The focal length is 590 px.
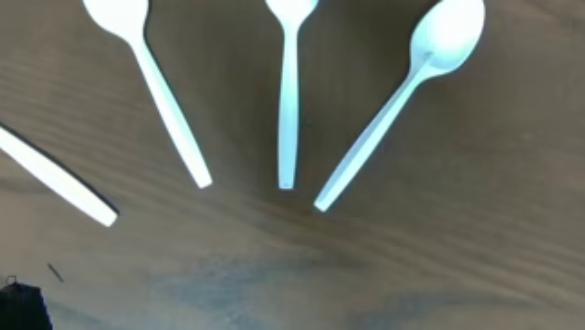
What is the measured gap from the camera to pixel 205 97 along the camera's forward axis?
362 millimetres

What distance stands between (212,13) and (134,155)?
0.102 meters

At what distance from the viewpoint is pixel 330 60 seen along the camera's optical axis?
0.369 metres

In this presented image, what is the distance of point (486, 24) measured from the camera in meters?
0.377

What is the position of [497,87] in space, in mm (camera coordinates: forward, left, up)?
(369, -131, 49)

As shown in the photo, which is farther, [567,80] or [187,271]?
[567,80]

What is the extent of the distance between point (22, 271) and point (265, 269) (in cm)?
13.5

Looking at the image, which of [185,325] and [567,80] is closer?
[185,325]

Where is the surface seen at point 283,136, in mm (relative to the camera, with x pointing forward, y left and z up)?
(355, 5, 17)

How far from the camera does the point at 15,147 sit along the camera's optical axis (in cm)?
35.1

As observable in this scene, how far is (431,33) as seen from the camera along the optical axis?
0.363 metres

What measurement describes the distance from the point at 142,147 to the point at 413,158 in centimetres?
16.4

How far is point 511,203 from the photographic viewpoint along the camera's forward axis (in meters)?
0.355

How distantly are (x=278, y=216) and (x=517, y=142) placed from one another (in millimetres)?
156

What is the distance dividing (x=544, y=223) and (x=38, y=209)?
29.8cm

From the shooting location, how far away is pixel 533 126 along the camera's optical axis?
365 mm

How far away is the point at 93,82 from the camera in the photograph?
0.362m

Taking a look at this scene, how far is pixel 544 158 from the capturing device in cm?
36.1

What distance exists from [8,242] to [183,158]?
108mm

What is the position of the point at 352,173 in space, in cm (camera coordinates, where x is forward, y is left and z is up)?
(35.4, -3.6, -0.4)

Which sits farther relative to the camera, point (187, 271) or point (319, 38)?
point (319, 38)
